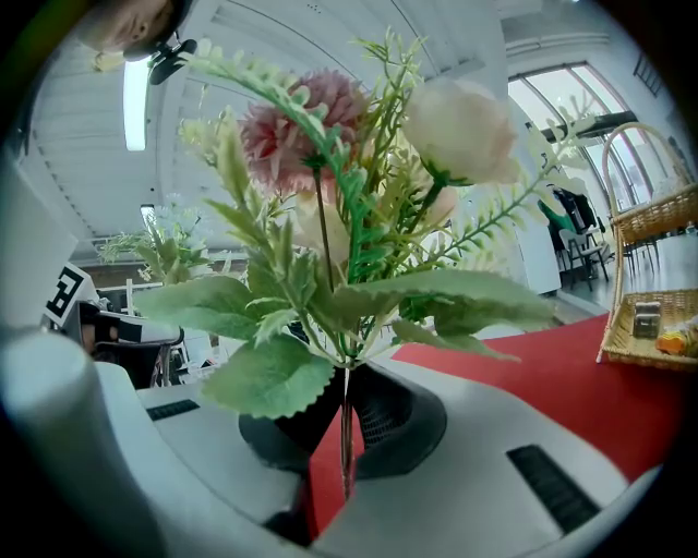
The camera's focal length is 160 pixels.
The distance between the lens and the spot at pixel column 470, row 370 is twenty-eight centimetres.
